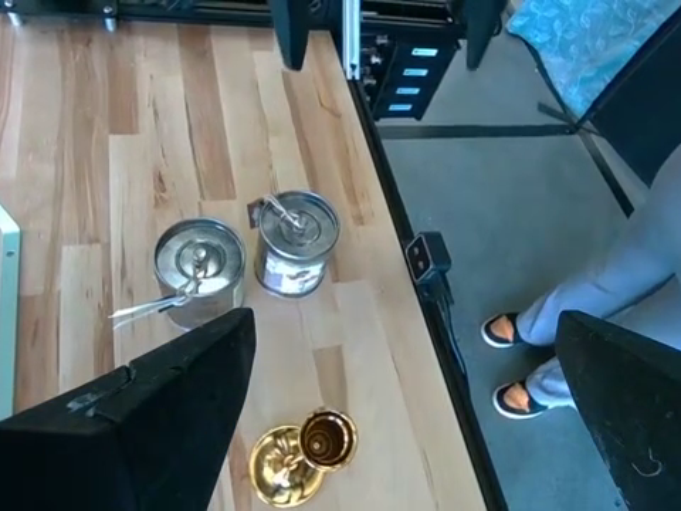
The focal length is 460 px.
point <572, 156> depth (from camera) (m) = 2.09
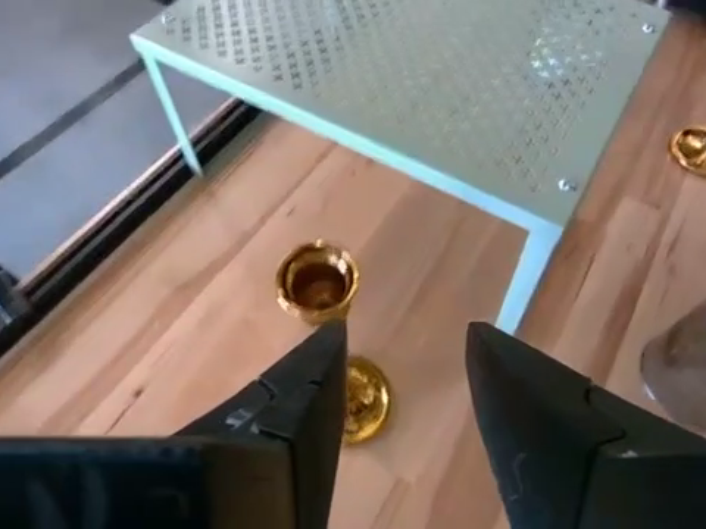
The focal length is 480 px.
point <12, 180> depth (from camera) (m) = 1.57
